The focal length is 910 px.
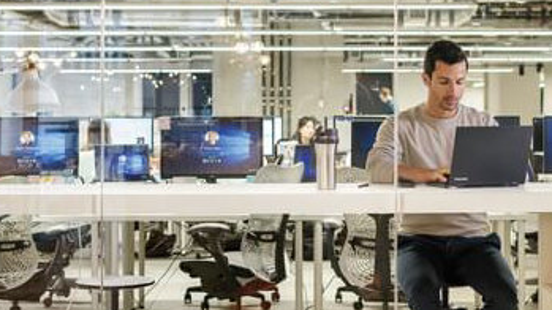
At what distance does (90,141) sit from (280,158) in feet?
2.62

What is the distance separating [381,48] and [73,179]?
4.52 ft

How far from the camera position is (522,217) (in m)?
3.41

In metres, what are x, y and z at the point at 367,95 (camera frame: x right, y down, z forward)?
(0.38, -0.25, 3.77)

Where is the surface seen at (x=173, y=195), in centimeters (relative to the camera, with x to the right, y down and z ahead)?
(-39, 15, 348)

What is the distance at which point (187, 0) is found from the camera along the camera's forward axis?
411 centimetres

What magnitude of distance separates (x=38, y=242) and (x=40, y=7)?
1.05 m

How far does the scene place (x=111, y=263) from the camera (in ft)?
11.5

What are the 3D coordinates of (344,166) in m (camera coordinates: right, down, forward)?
(0.27, 0.05, 3.56)

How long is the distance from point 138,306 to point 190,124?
82cm

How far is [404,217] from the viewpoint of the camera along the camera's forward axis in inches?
136

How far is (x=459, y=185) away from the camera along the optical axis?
345 centimetres

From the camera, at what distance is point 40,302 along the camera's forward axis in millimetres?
3536

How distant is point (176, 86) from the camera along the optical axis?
381 cm

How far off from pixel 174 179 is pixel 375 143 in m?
0.84

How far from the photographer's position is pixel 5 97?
372 cm

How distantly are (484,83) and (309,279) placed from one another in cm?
106

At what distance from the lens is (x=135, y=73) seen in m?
3.80
